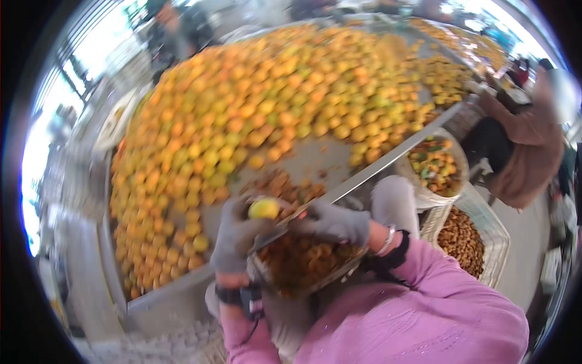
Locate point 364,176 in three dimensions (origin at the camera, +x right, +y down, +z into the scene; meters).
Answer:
(0.142, -0.018, 0.443)

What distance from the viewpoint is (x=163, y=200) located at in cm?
44.9

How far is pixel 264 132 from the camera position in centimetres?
50.2

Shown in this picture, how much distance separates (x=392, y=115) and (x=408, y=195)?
265 millimetres

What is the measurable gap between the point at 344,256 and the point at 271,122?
46.9 cm

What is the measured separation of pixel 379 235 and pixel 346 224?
0.211 ft

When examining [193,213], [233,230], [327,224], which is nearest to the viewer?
[233,230]

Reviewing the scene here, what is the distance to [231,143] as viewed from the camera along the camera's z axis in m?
0.486

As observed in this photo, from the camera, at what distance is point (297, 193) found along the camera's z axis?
455 millimetres

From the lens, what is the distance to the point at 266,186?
1.524 feet

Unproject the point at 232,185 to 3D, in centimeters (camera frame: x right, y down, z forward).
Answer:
(-20.8, 0.5, 49.5)

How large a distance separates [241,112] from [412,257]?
21.50 inches

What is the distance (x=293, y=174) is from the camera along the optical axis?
494 millimetres

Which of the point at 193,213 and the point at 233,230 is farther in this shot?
the point at 193,213

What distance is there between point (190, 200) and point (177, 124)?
8.99 inches

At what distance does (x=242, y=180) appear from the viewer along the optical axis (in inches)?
19.93

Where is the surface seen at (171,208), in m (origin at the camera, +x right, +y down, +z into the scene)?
(-0.407, 0.075, 0.449)

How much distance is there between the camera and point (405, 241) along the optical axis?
0.296 metres

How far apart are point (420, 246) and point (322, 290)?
12.22 inches

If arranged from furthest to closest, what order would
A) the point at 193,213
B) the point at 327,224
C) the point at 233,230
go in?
the point at 193,213 > the point at 327,224 > the point at 233,230

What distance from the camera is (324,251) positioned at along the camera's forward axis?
54.9 centimetres

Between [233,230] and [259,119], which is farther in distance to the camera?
[259,119]
